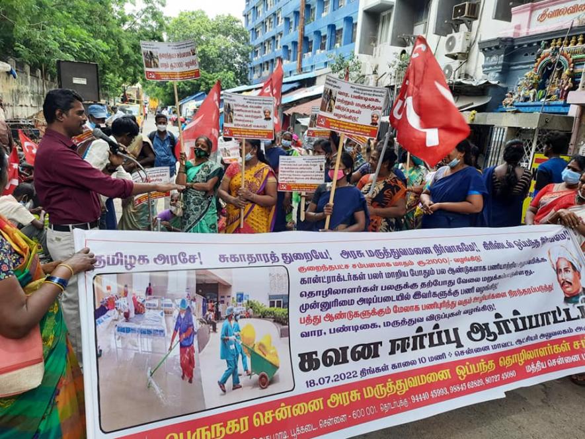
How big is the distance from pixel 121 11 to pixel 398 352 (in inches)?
918

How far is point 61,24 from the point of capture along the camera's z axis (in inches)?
583

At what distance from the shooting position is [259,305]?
2.09 meters

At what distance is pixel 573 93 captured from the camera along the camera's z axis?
7699 mm

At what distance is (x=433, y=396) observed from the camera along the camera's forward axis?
2416 mm

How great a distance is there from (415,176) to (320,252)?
3.13 m

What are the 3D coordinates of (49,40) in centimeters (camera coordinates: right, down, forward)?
(-823, -606, 1379)

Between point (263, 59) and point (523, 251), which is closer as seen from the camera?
point (523, 251)

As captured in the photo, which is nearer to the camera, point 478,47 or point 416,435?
point 416,435

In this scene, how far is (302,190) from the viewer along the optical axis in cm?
402

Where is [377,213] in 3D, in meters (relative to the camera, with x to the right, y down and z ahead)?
(0.84, -0.06, 3.99)

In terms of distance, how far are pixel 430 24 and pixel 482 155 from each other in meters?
5.68

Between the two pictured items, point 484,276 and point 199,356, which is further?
point 484,276

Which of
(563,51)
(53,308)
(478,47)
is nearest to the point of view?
(53,308)

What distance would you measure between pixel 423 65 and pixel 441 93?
0.29 metres

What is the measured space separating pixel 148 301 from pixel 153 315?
0.06m

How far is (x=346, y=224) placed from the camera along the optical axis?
135 inches

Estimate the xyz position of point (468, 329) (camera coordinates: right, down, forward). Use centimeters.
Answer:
(114, 71, 262)

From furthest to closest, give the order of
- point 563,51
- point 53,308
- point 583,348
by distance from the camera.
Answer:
point 563,51 > point 583,348 > point 53,308

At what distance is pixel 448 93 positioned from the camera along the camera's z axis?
3.44 meters

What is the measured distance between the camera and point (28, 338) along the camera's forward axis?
1.53 m

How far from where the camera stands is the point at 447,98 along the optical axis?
340 cm

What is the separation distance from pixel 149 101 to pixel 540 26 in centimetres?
7160
